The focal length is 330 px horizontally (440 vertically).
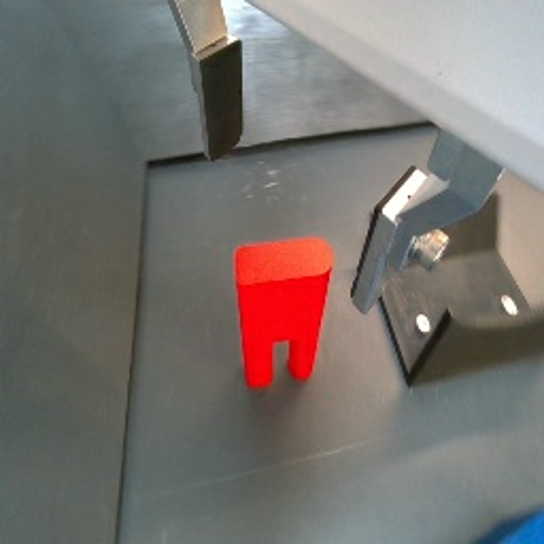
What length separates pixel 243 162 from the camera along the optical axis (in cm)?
36.8

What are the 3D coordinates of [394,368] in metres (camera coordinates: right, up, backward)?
(0.099, -0.055, -0.256)

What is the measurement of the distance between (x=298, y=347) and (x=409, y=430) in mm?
93

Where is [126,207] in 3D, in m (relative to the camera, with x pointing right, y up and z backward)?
(-0.130, 0.047, -0.309)

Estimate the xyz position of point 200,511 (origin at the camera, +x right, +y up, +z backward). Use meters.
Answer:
(-0.042, -0.115, -0.213)

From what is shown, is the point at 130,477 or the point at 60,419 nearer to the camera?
the point at 60,419

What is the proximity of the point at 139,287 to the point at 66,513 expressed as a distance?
0.141 meters

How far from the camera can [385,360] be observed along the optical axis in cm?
26.0

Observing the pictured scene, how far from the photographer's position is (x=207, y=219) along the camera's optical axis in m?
0.329

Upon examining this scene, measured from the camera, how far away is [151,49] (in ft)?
1.130

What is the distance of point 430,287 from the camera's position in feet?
0.924

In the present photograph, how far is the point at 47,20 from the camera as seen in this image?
31.9cm

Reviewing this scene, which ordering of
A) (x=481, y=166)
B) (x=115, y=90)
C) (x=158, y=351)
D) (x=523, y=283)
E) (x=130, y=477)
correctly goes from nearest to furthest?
(x=481, y=166) → (x=130, y=477) → (x=158, y=351) → (x=523, y=283) → (x=115, y=90)

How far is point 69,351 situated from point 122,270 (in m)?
0.072

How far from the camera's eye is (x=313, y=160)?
0.369 m

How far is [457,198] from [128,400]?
237 millimetres

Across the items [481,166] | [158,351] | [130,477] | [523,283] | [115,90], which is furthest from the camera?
[115,90]

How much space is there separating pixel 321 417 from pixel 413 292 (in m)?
0.114

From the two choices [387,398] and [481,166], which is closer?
[481,166]

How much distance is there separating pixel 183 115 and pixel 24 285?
0.206 meters

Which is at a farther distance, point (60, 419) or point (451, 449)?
point (451, 449)

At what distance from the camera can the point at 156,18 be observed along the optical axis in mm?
342

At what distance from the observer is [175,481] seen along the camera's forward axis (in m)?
0.221
